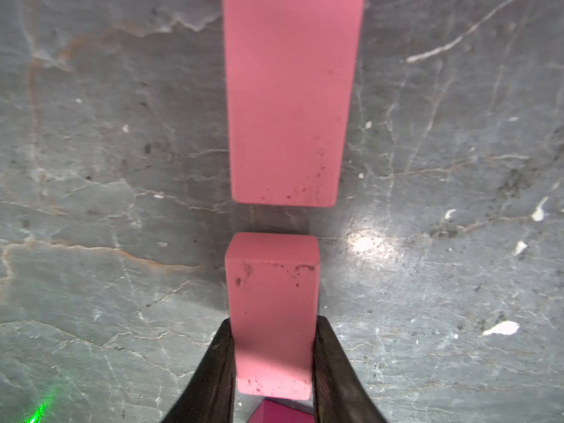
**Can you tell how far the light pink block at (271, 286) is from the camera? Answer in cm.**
approximately 7.2 centimeters

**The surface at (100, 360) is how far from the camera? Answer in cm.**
approximately 12.1 centimeters

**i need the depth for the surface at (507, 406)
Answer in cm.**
approximately 12.5 centimeters

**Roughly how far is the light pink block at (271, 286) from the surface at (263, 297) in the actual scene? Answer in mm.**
approximately 5 millimeters

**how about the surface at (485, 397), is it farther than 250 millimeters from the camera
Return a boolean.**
false

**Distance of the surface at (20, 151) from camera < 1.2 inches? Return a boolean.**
false

